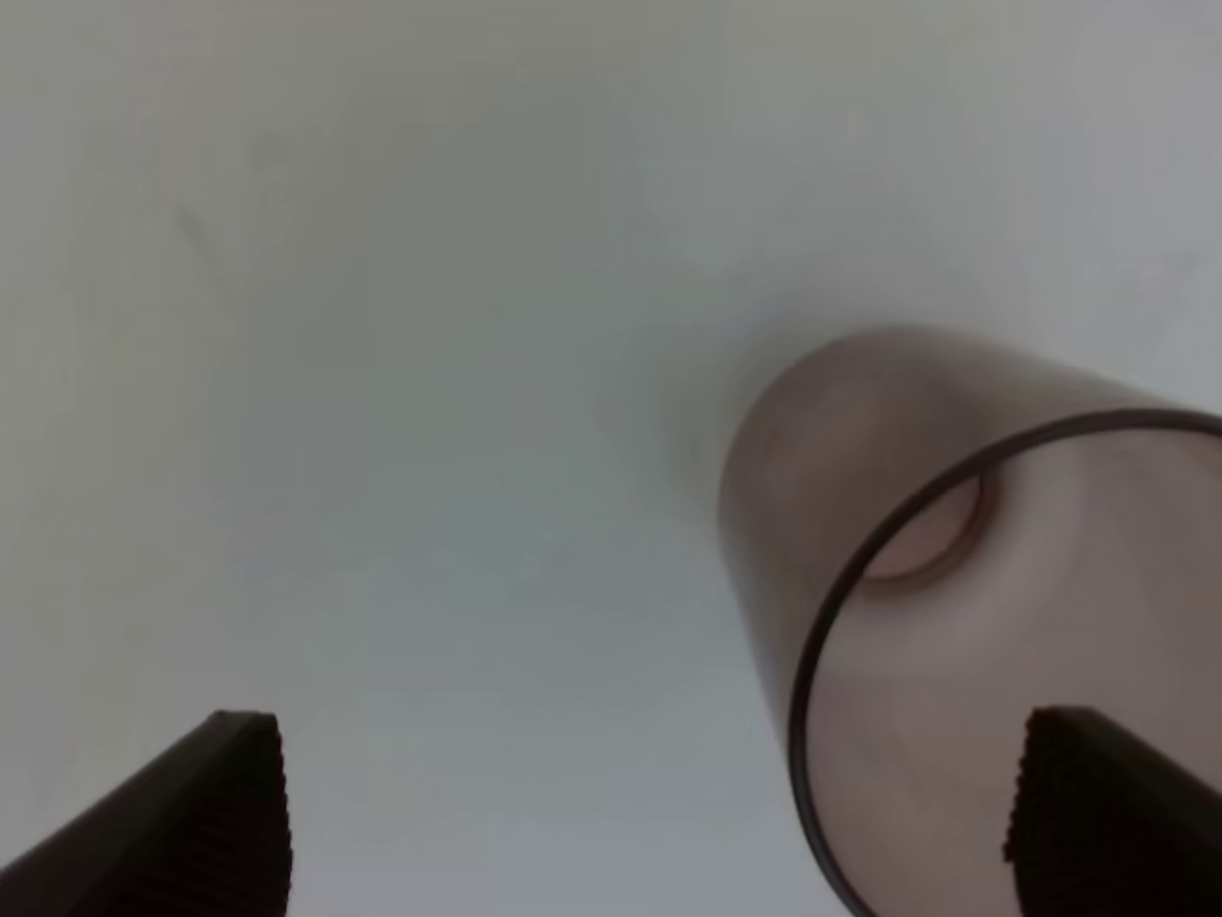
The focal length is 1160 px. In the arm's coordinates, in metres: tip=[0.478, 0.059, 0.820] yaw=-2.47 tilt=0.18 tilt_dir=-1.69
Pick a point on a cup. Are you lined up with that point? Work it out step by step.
Cup: pixel (953, 614)
Where the gripper would land: (573, 493)
Offset right in the picture ~ 0.070 m
Offset up in the picture ~ -0.023 m
Picture right, in the arm's axes = (cos(yaw), sin(yaw)) = (cos(-2.47), sin(-2.47)) = (-0.783, -0.622)
Picture up, in the arm's axes = (-sin(yaw), cos(yaw)) = (0.622, -0.783)
Move = offset right * picture right + offset up * picture up = 0.070 * (-0.783, -0.622) + (-0.023) * (0.622, -0.783) = (-0.069, -0.026) m
New position = tip + move = (0.478, 0.059) + (-0.069, -0.026) = (0.409, 0.033) m
Length of the move = sqrt((-0.069)**2 + (-0.026)**2) = 0.074 m
Lined up (within 0.02 m)? 0.074 >= 0.02, so no
